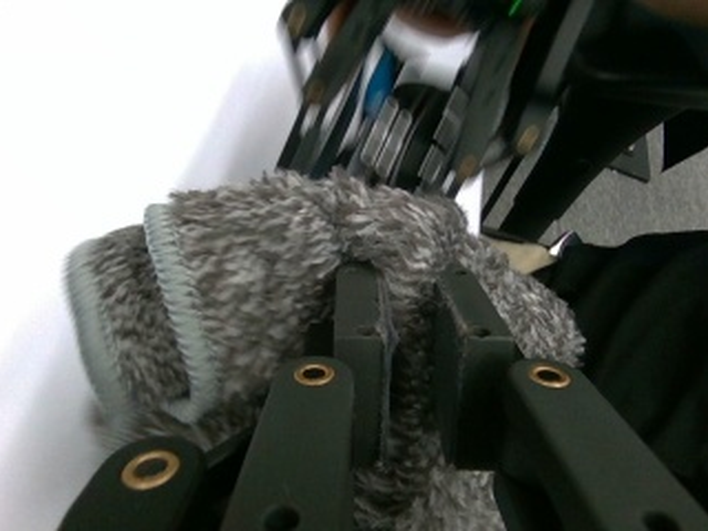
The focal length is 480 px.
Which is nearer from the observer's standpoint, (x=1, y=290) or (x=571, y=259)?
(x=1, y=290)

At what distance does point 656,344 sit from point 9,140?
1.328 feet

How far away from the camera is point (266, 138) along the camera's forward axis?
277 mm

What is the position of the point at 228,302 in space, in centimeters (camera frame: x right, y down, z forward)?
(-2.3, 0.7, 9.0)

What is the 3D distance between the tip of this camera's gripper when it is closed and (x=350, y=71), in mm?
82

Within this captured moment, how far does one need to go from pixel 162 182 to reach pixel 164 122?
39 millimetres

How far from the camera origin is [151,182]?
0.813ft

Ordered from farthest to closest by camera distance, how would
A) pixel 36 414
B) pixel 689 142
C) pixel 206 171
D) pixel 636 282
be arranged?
pixel 689 142 → pixel 636 282 → pixel 206 171 → pixel 36 414

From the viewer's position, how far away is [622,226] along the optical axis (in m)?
1.25

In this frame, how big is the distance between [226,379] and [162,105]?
226 mm

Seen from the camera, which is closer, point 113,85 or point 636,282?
point 113,85

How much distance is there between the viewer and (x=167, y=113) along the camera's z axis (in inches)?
10.48

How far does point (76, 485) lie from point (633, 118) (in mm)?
469

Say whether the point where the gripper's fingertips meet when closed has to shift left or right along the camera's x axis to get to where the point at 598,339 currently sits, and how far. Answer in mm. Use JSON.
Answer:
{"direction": "right", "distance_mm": 164}

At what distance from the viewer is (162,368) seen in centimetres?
9.0

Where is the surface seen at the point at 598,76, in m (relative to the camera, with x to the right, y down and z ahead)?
(0.174, -0.135, 0.339)

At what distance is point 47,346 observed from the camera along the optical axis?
0.20m

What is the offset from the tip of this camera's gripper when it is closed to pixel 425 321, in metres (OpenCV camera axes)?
(0.003, 0.004, -0.019)

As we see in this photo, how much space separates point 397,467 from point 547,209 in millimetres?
516

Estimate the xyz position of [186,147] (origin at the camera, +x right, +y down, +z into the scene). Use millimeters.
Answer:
(-91, -64, 261)

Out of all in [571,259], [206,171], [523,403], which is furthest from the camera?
[571,259]

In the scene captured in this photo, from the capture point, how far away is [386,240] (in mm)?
96

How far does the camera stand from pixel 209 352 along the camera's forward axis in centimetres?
8.8

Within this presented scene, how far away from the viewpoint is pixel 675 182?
4.523 feet

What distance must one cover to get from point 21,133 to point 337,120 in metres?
0.18

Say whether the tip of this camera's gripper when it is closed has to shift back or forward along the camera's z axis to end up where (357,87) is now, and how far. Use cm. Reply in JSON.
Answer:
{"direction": "forward", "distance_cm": 5.0}

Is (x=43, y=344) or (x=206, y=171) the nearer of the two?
(x=43, y=344)
